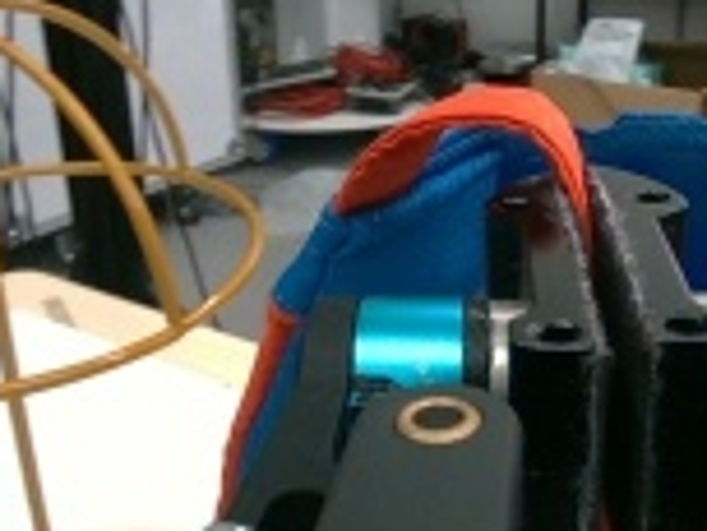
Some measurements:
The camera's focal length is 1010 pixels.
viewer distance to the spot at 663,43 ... 110.2 in
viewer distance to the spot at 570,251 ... 3.8 in
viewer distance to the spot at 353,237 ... 5.5 in
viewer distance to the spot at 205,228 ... 100.3 in
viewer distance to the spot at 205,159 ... 105.2 in
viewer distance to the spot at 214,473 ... 20.2 in
